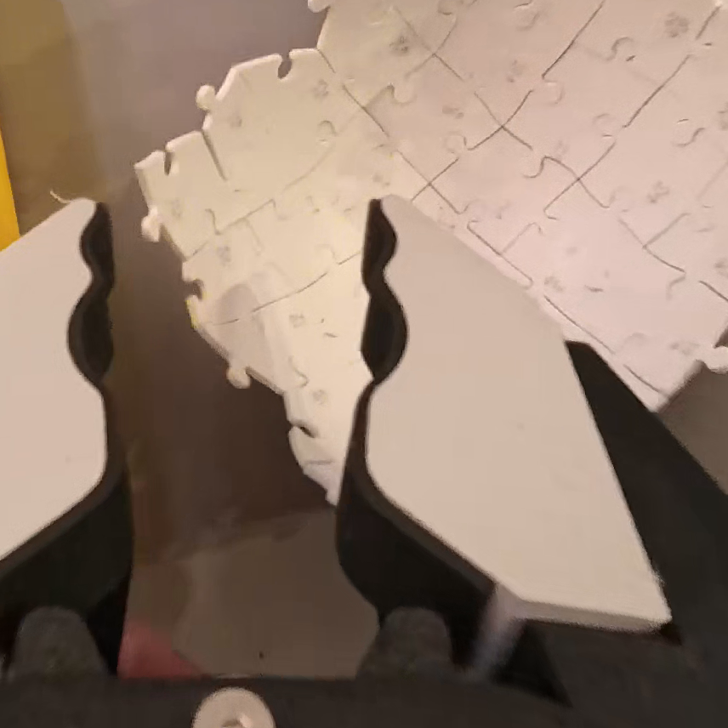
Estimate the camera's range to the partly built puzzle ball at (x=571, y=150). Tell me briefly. Maybe 16.3 centimeters.
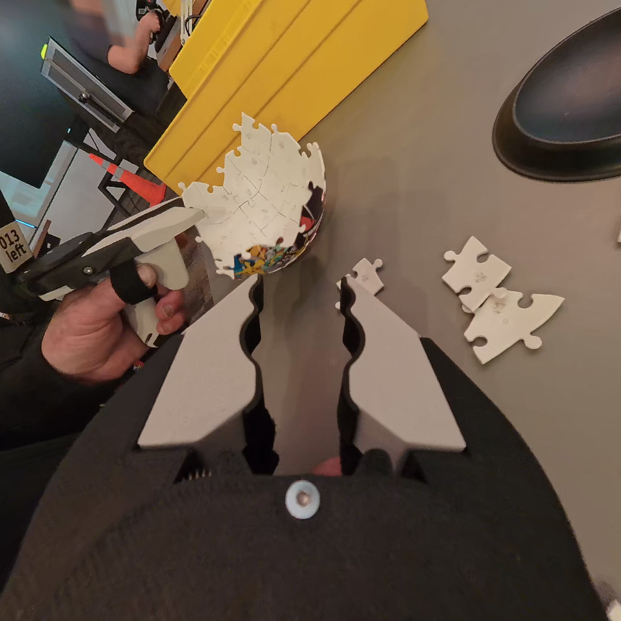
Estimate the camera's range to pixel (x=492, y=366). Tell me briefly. Maybe 13.0 centimeters.
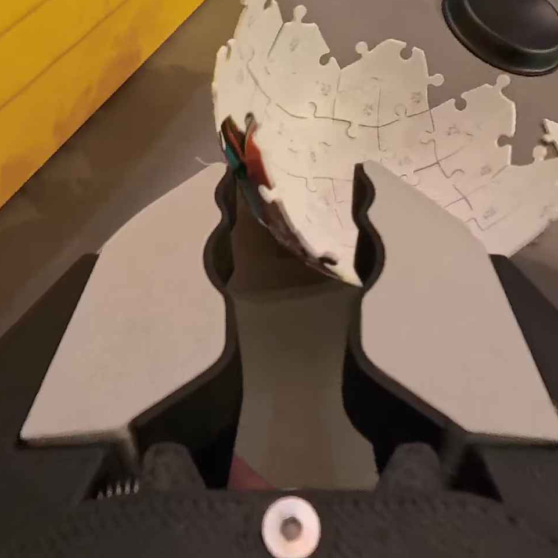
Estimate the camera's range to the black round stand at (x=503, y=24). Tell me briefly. Maybe 26.9 centimeters.
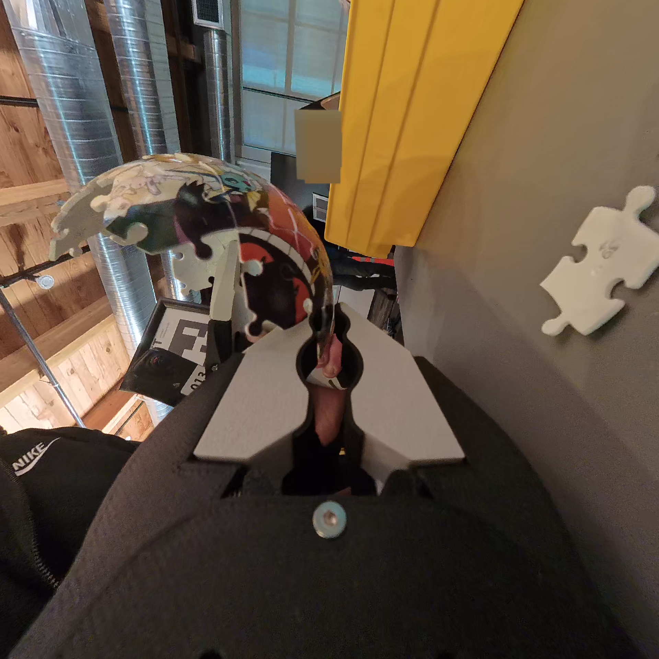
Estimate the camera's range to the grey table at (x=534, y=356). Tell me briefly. Maybe 9.6 centimeters.
